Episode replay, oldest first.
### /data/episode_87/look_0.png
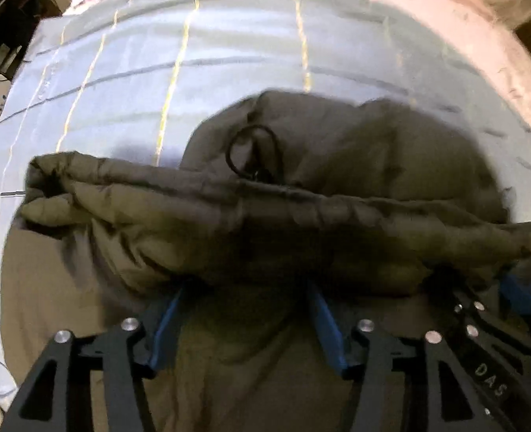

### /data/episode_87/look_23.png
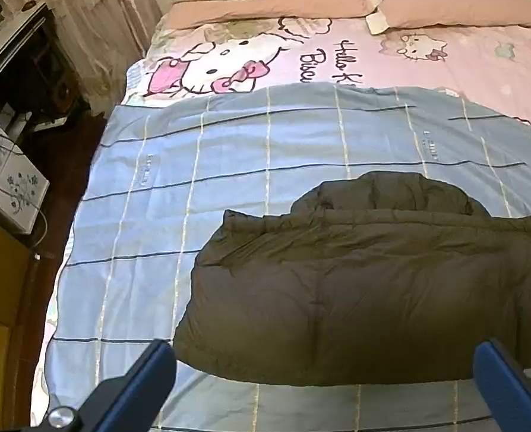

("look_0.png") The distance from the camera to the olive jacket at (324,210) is 10.4 cm.
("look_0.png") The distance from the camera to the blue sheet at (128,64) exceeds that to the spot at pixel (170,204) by 15.1 cm.
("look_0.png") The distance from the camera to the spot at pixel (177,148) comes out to 23.1 cm.
